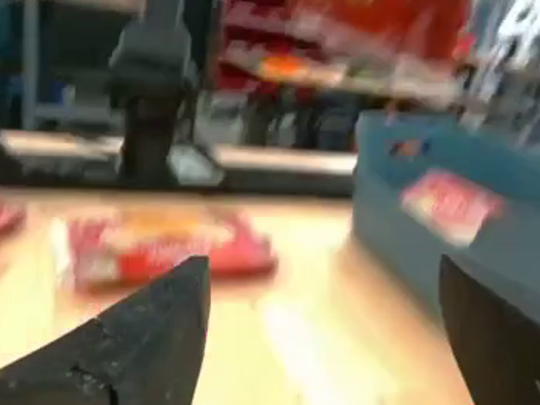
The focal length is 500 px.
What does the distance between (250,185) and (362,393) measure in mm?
304

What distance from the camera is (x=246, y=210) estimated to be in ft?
1.763

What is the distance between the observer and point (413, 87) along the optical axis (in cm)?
314.5

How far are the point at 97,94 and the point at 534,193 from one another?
2.692 metres

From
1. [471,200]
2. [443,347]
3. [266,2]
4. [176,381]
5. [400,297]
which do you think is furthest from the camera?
[266,2]

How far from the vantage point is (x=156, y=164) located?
21.06 inches

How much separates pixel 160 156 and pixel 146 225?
0.125m

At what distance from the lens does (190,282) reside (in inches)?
3.52

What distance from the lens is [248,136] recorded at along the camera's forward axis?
3.068 metres

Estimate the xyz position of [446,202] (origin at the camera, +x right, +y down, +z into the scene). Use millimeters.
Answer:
(171, 0, 482)

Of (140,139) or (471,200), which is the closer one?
(471,200)

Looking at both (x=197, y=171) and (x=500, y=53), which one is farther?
(x=500, y=53)

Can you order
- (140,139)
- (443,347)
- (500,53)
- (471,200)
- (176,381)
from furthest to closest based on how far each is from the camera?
(500,53) → (140,139) → (471,200) → (443,347) → (176,381)

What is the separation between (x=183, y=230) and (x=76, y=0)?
8.131 ft

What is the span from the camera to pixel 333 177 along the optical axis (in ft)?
2.105

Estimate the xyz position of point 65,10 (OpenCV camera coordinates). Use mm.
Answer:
(-1074, -1009, 2581)

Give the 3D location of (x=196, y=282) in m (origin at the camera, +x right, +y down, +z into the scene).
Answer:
(-0.013, 0.015, 0.091)

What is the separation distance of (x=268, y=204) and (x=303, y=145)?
2.387 m

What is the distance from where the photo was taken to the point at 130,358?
0.064 metres

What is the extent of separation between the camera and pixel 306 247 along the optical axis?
18.99 inches

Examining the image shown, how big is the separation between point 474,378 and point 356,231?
0.418 metres

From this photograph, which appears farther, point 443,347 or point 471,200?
point 471,200

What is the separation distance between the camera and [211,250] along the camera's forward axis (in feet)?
1.348
